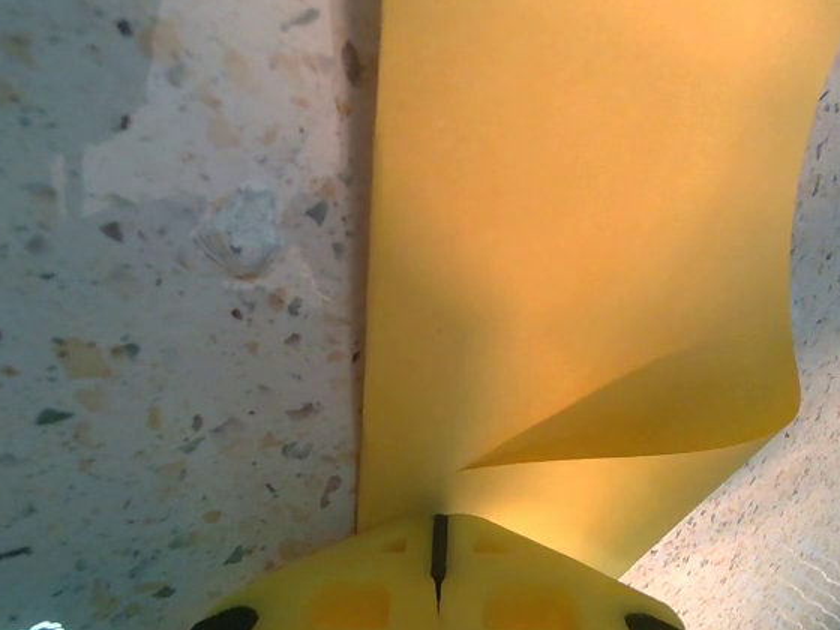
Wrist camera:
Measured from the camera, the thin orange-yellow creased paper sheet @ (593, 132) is 0.079 m away.
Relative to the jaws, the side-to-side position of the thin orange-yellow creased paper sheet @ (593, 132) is 0.020 m right.
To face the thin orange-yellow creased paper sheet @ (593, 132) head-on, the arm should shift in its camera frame up.
